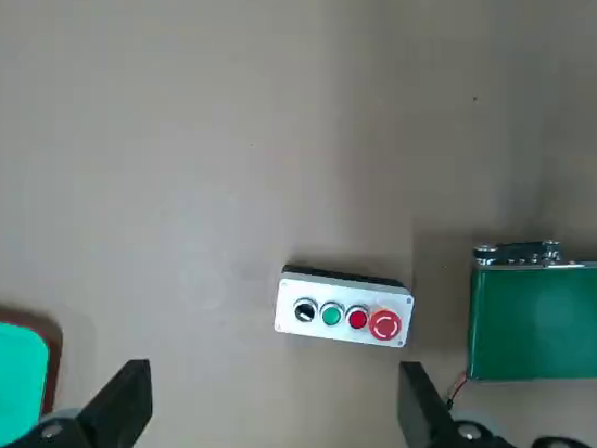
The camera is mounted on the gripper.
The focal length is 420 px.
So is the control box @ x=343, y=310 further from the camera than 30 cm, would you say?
Yes

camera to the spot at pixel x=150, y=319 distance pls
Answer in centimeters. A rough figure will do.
About 60 cm

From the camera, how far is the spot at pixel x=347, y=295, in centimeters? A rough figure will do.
About 53 cm

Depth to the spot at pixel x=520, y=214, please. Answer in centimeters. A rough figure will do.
About 58 cm

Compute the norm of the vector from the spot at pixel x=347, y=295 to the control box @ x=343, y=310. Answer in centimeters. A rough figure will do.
About 2 cm

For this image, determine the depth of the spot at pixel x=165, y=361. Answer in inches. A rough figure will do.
About 24 in

